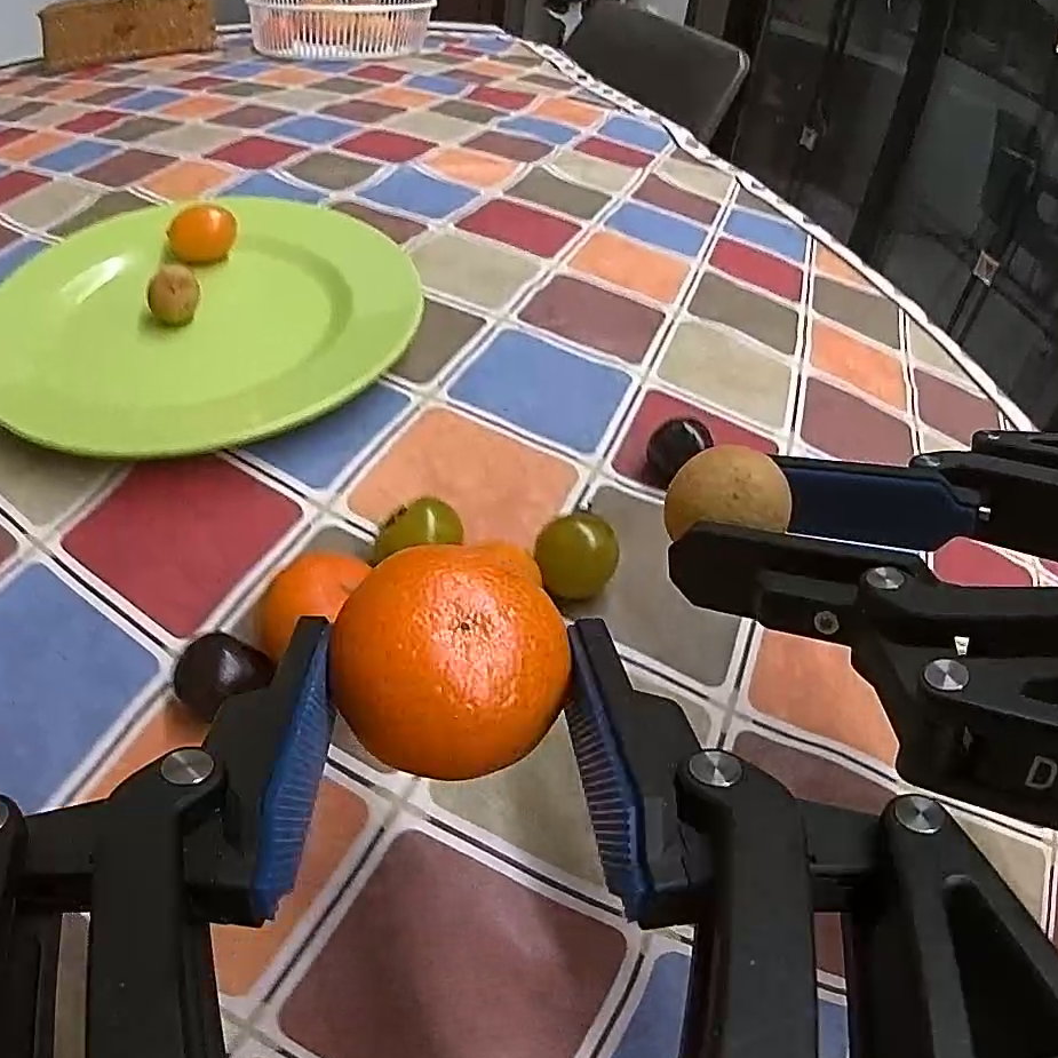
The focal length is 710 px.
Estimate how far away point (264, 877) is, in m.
0.068
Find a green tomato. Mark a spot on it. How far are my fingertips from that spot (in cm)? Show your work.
Where the fingertips would meet: pixel (449, 642), depth: about 13.1 cm
Green tomato: pixel (574, 550), depth: about 21.7 cm
Forward = object depth - fingertip depth = 21.7 - 13.1 = 8.6 cm
Right of the fingertips: about 3.9 cm
Down from the fingertips: about -0.6 cm
Total distance = sqrt(forward^2 + right^2 + down^2) = sqrt(8.6^2 + 3.9^2 + (-0.6)^2) = 9.5 cm
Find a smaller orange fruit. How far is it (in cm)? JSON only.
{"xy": [200, 236], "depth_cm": 34.2}
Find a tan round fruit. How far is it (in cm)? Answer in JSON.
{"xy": [728, 483], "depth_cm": 14.4}
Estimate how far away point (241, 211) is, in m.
0.378
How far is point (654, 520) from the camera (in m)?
0.257
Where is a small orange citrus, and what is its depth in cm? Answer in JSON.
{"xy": [447, 653], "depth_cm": 10.3}
